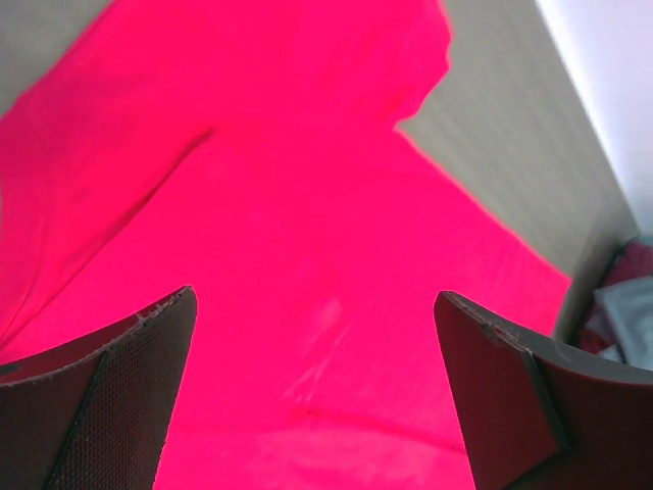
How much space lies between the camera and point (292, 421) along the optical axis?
327mm

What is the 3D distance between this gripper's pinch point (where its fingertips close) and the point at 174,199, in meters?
0.133

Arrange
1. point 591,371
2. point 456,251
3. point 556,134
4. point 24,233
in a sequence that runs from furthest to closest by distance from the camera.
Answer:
point 556,134
point 456,251
point 24,233
point 591,371

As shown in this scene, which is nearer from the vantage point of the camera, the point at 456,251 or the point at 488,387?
the point at 488,387

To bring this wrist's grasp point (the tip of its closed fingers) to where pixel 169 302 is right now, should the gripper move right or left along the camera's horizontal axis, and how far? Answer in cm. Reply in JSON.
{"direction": "left", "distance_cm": 4.6}

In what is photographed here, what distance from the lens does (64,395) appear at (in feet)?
0.235

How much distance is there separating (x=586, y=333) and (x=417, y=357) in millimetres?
363

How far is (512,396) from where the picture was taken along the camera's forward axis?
91 millimetres

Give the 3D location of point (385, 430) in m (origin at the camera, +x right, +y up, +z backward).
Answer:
(0.058, -0.184, -0.400)

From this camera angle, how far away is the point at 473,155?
1.339 feet

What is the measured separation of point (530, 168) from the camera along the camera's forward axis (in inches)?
18.78

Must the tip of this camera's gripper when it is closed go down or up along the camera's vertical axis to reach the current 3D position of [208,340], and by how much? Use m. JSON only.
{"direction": "down", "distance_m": 0.045}

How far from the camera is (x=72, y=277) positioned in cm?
21.4

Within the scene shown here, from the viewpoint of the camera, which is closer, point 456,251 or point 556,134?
point 456,251

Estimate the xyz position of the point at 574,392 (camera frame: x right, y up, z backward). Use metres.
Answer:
(0.043, -0.025, -0.069)

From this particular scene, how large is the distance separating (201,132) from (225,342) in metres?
0.140

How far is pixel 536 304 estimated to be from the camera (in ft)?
1.797

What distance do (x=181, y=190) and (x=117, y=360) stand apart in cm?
16.5

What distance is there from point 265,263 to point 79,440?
0.683ft

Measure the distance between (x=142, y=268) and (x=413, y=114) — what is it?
249 mm

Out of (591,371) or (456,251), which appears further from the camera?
(456,251)

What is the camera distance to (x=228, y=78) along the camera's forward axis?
244 mm

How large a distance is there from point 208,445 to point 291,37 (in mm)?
289

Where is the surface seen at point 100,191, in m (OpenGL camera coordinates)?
(-0.122, 0.030, -0.214)

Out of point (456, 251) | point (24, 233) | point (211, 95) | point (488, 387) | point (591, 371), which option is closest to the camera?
point (591, 371)

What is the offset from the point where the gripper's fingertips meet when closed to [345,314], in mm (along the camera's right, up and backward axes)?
(18, -39, -192)

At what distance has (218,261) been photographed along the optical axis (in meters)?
0.262
